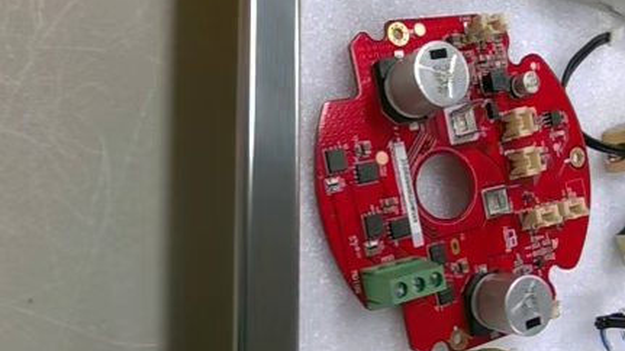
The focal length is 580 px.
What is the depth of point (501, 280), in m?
0.163
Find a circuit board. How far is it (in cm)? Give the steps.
Position in the image: (528, 173)
Opposite edges: (438, 18), (467, 347)
Size in pixels = √((467 − 438)² + (347 − 18)²) = 330 px
True size ≈ 9.7 cm
Distance = focal length × true size / size in pixels = 580 × 9.7 / 330 = 17.0 cm
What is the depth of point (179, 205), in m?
0.129
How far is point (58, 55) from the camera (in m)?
0.115
